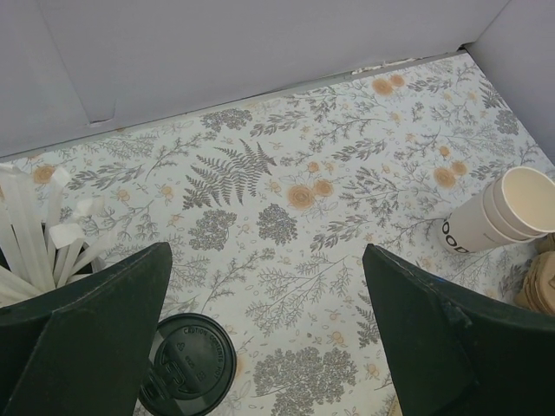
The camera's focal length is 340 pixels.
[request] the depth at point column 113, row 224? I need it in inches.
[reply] 17.5 in
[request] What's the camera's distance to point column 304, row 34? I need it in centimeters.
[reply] 50.7 cm
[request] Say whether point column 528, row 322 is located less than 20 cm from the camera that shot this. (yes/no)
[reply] yes
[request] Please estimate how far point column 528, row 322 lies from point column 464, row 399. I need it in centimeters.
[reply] 2.3 cm
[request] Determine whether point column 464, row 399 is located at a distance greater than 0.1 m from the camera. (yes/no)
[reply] no
